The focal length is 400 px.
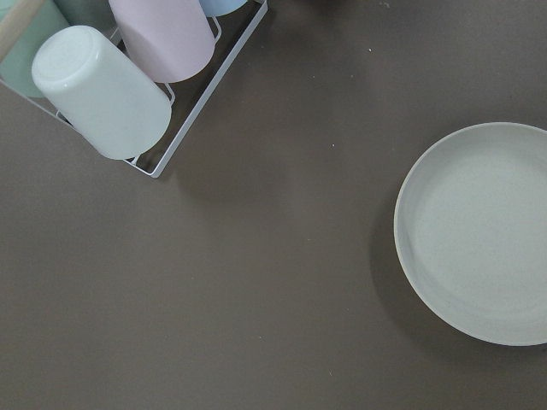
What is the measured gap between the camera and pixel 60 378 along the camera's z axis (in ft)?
1.296

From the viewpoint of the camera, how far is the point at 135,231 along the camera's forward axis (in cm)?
41.3

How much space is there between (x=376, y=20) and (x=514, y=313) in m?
0.322

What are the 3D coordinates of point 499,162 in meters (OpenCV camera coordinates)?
(0.219, -0.043, 0.385)

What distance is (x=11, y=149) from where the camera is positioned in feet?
1.449

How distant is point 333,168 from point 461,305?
17.5 cm

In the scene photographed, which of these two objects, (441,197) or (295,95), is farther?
(295,95)

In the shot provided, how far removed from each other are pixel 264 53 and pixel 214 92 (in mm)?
69

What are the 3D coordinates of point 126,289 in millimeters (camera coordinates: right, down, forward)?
(-150, 84, 403)

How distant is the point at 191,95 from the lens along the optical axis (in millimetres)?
429

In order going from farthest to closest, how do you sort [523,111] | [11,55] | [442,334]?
[523,111], [442,334], [11,55]

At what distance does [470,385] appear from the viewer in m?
0.358

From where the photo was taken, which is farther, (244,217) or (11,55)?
(244,217)

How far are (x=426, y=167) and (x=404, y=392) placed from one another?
0.209 metres

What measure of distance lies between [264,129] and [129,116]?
0.503 ft

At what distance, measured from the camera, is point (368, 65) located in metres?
0.417

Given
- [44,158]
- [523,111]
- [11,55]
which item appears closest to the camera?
[11,55]

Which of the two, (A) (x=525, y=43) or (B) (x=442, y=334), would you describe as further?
(A) (x=525, y=43)

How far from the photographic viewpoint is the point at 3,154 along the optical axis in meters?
0.442

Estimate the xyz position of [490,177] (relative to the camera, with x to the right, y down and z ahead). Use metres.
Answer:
(0.209, -0.029, 0.384)

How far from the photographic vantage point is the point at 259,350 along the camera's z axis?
381 millimetres

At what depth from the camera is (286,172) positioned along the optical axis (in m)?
0.407

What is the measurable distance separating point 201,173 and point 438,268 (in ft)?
0.829
